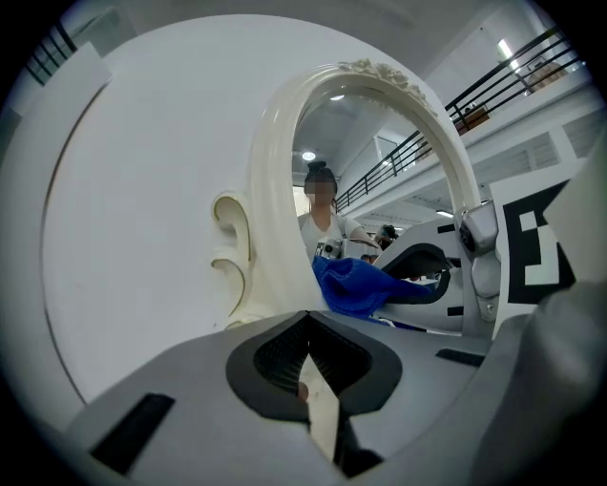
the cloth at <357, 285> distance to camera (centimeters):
12
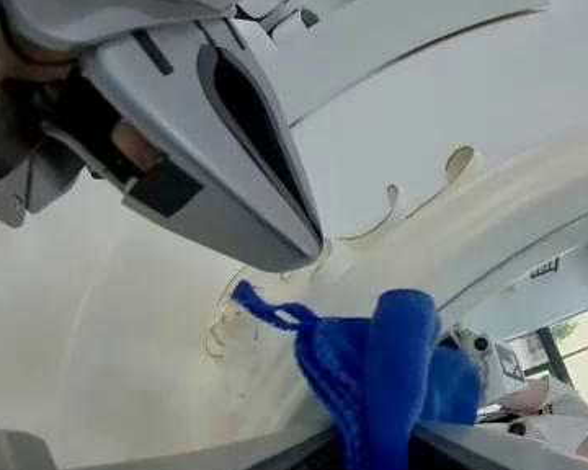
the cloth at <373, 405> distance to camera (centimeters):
7
